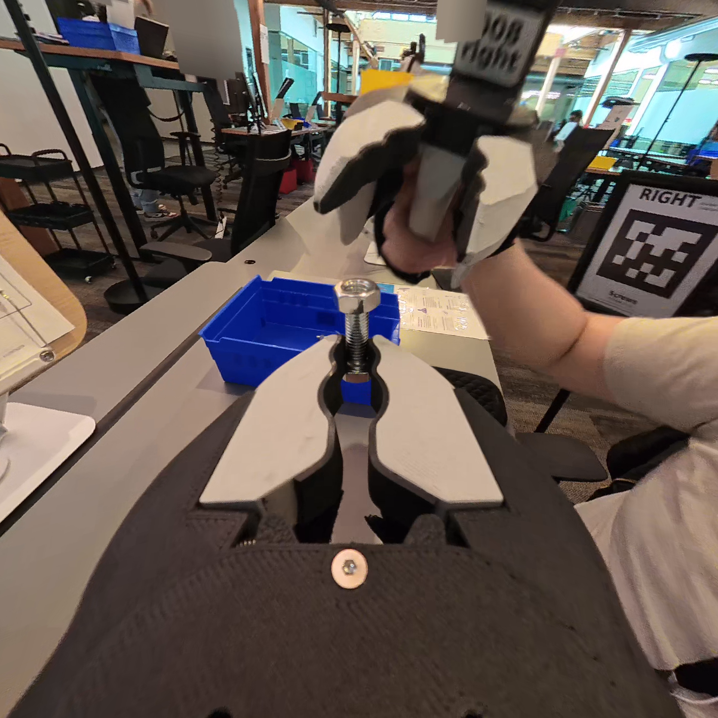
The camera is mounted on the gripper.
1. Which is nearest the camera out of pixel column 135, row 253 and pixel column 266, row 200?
pixel column 266, row 200
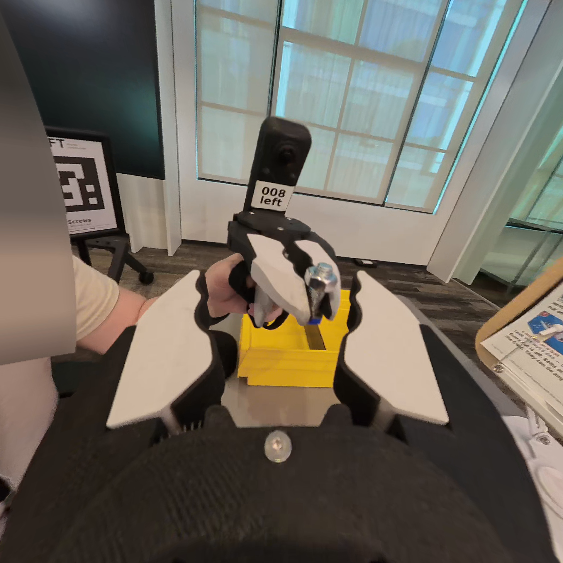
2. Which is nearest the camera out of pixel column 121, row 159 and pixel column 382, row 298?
pixel column 382, row 298
